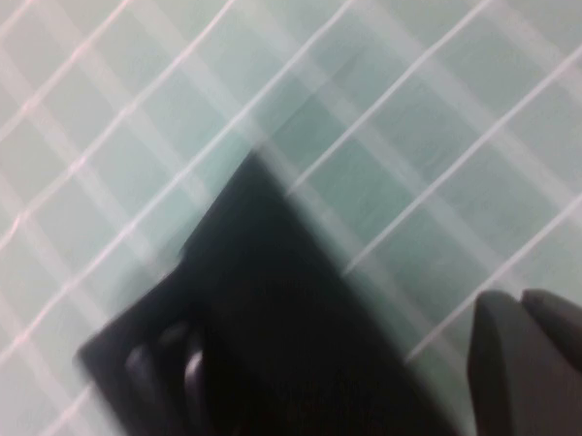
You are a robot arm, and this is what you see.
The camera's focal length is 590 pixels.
farther from lens, the spot at pixel (360, 8) or the spot at pixel (488, 376): The spot at pixel (360, 8).
estimated depth of the spot at pixel (563, 133): 31.0 cm.
range to the spot at pixel (60, 97): 38.4 cm.
the spot at pixel (219, 146) distance from lens: 35.2 cm.
front-most of the spot at pixel (339, 192), the spot at pixel (71, 52): The spot at pixel (339, 192).
true distance the spot at pixel (339, 192) to the spot at pixel (219, 146): 7.8 cm.
